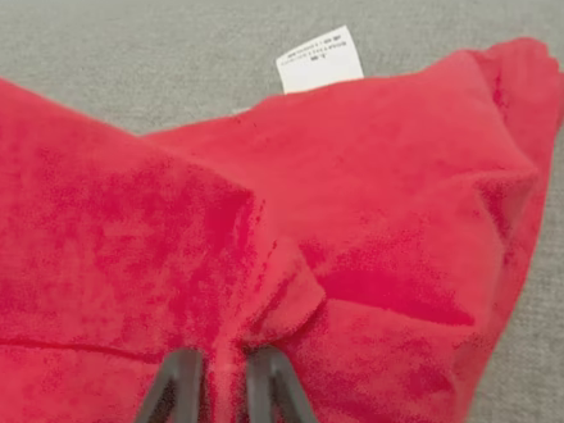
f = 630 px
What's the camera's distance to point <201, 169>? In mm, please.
Roughly 127 mm
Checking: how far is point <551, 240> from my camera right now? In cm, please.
Roughly 15.1 cm
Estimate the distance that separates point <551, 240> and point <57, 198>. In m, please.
Roughly 0.111 m
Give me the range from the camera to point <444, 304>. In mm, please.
Roughly 112 mm
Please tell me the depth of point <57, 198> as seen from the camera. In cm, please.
Roughly 12.2 cm
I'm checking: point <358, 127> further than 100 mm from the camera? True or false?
True
